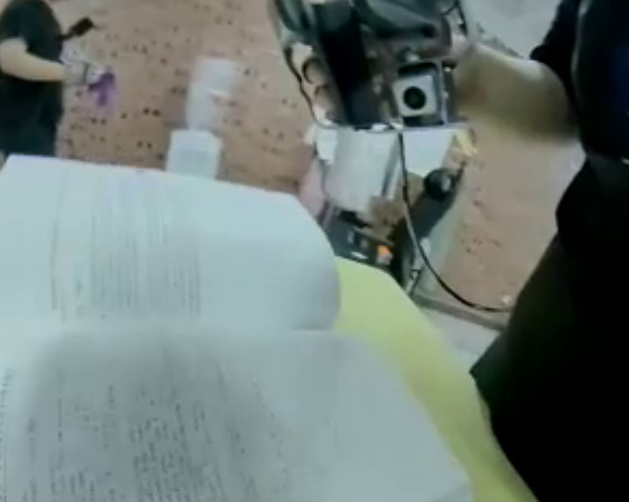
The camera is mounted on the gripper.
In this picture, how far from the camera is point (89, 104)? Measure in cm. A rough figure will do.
218 centimeters
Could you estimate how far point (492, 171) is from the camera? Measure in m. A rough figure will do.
2.85 meters
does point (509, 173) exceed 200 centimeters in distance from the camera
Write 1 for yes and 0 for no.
1
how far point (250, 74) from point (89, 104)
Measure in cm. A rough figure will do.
117 centimeters
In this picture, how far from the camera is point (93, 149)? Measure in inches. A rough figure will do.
90 inches
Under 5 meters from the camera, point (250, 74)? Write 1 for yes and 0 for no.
1
